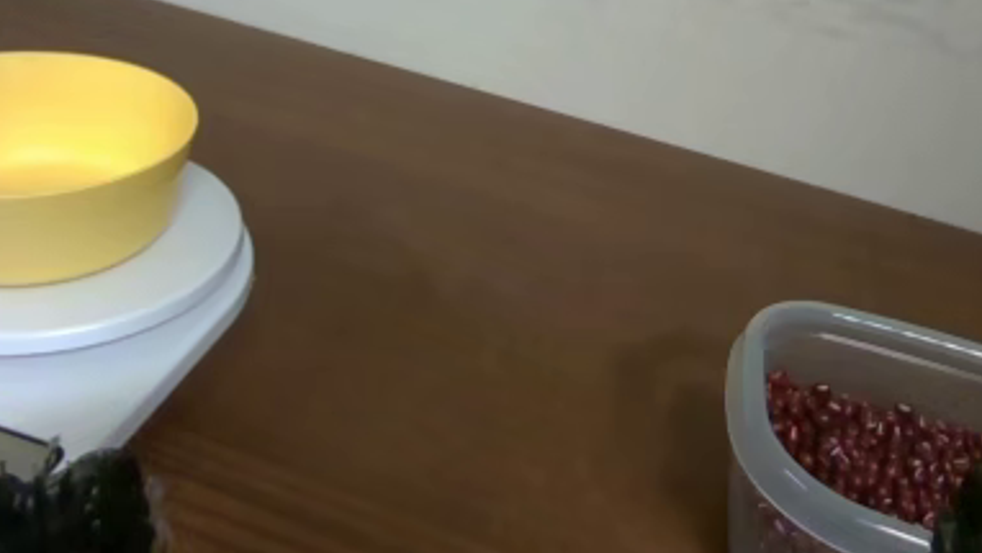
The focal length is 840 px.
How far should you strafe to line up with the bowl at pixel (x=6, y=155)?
23.5 cm left
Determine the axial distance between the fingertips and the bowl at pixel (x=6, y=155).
25.2 cm
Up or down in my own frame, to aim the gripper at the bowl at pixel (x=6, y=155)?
down
